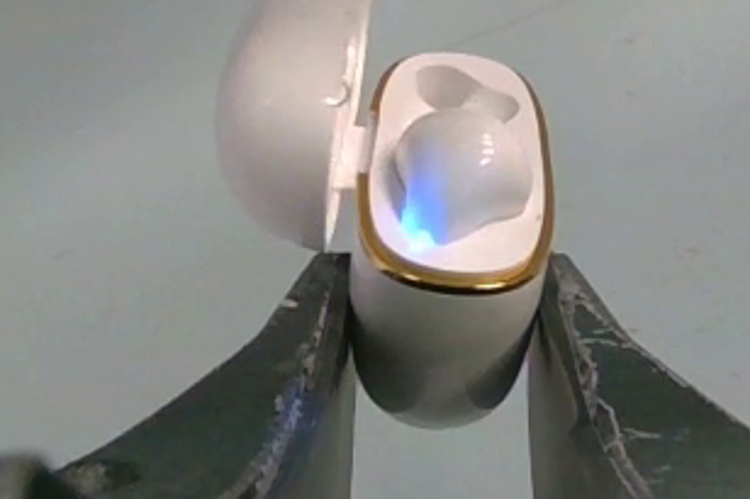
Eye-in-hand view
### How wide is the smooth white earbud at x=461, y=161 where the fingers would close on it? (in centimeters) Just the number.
1.6

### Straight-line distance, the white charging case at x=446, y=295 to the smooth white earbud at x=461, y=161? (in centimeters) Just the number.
1.5

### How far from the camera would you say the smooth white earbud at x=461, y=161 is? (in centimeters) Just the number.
11.7

